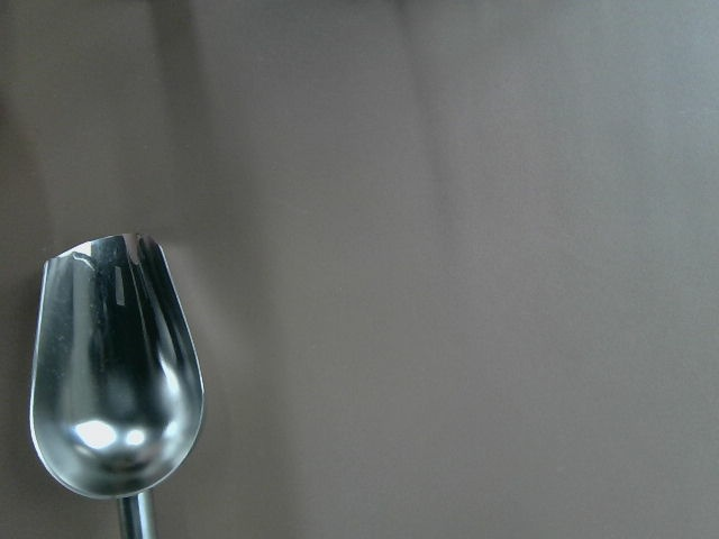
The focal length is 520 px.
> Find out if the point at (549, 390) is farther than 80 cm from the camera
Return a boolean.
False
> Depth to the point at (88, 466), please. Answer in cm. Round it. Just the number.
29
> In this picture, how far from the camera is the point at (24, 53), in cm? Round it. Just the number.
32
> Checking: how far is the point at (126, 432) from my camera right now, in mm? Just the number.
295
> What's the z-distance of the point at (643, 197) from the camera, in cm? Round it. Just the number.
33
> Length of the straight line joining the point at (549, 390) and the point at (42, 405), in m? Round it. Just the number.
0.30
